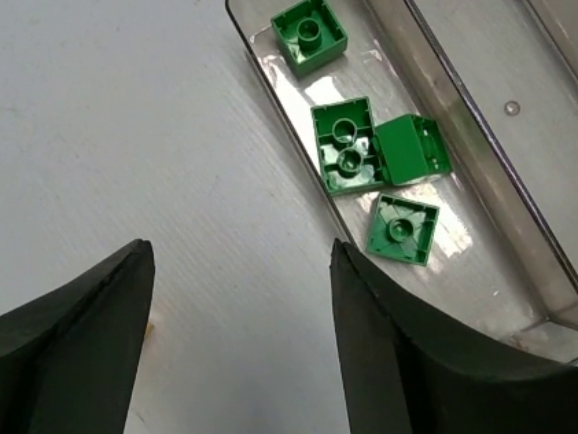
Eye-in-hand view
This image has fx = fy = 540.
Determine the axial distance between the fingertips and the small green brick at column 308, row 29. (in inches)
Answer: Around 7.3 inches.
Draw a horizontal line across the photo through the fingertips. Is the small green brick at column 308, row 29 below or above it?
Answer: Above.
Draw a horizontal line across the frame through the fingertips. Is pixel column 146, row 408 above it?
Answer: No.
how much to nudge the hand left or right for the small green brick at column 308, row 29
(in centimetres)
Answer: Right by 3.0 centimetres.
